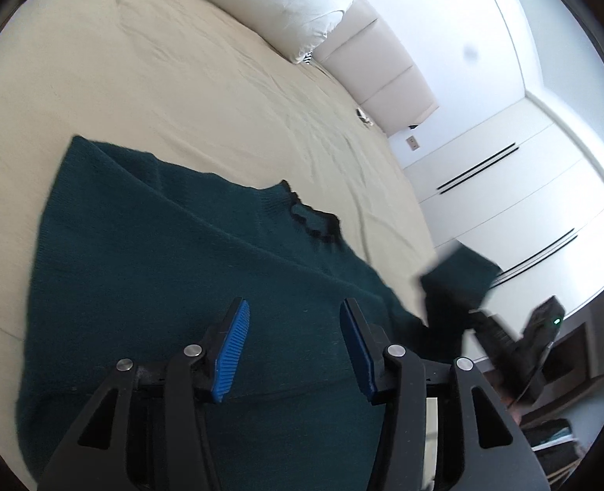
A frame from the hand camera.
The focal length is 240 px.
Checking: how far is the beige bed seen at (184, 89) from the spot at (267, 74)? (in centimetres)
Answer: 30.8 centimeters.
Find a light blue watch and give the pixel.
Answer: Not in the image.
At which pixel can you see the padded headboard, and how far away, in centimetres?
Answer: (379, 77), 131.0 centimeters
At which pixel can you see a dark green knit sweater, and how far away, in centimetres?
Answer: (164, 264), 12.2 centimeters
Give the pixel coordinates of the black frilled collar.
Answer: (316, 225)
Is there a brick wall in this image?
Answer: Nope.
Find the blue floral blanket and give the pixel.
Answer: Not in view.
